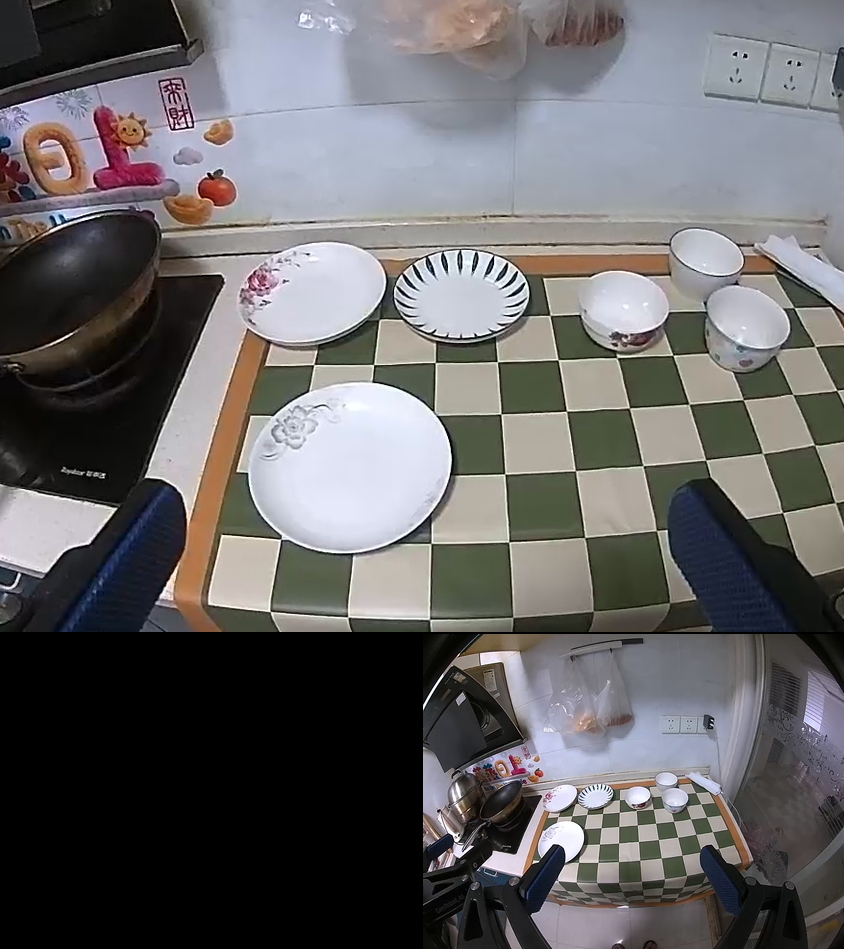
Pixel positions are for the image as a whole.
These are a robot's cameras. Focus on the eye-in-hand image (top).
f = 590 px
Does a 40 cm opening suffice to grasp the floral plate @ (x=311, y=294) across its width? yes
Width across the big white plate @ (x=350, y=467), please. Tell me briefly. Best guess: 21.2 cm.
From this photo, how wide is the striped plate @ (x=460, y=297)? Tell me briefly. Somewhere near 17.9 cm.
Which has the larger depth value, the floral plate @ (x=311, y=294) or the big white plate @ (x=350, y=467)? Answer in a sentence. The more distant is the floral plate.
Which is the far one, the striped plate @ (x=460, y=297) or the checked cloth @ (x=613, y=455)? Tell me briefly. The striped plate, I'd say.
